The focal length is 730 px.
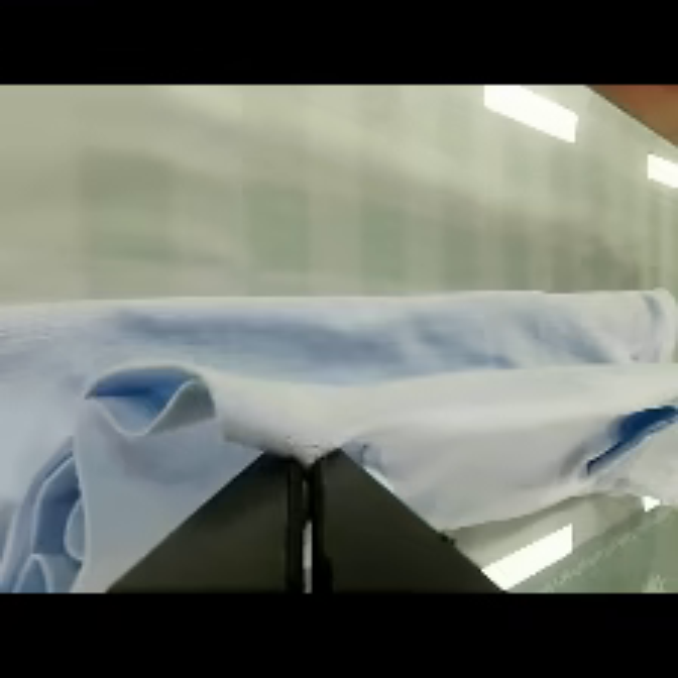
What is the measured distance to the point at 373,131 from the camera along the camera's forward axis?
1.242 feet

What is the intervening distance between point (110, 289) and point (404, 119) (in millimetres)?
214

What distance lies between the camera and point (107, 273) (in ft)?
0.846

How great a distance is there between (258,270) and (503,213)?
9.29 inches

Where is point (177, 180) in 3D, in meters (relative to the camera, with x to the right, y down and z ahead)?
(-0.054, -0.066, 0.282)

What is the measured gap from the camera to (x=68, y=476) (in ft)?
0.770

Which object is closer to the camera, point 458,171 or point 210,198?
point 210,198

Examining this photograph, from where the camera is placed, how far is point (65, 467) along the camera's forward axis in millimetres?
234

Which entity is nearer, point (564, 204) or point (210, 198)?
point (210, 198)

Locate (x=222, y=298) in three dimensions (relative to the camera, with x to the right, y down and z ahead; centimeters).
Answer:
(-3.8, -2.2, 29.8)

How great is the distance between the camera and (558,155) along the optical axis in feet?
1.818

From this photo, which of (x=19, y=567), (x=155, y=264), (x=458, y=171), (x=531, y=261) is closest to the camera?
(x=19, y=567)

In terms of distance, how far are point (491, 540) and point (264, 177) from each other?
28.3 centimetres

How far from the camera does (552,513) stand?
0.539 m

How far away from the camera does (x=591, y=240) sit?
1.976ft

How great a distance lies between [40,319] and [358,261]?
17.4 centimetres

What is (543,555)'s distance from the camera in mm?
527

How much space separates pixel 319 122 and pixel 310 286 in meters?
0.079

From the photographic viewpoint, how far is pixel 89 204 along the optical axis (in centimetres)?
25.3

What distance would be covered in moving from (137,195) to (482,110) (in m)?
0.280

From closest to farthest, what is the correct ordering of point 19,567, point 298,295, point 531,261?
point 19,567 → point 298,295 → point 531,261

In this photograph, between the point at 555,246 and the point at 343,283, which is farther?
the point at 555,246

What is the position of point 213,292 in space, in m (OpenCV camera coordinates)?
(-0.041, -0.024, 0.294)
